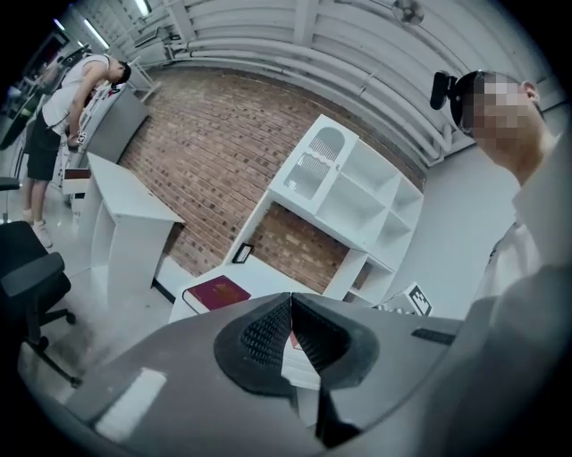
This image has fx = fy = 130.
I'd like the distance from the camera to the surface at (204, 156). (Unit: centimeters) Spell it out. one hundred three centimetres
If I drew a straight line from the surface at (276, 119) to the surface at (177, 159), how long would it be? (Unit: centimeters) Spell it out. one hundred three centimetres
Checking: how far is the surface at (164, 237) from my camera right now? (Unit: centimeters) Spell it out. eighty-four centimetres
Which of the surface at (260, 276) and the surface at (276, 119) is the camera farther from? the surface at (276, 119)
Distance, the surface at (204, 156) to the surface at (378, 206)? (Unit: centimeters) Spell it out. one hundred forty-eight centimetres
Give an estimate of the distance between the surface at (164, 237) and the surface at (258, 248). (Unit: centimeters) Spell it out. seventy-six centimetres
